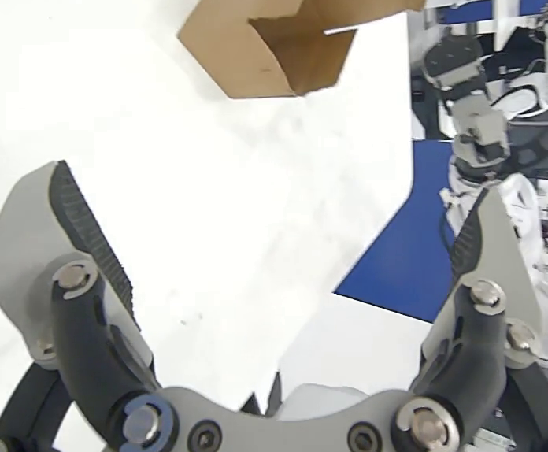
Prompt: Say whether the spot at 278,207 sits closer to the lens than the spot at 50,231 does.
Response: No

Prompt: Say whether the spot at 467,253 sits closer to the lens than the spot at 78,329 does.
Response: No

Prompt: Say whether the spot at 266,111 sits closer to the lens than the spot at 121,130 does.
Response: No

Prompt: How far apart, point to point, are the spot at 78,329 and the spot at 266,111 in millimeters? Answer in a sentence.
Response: It's about 370 mm.

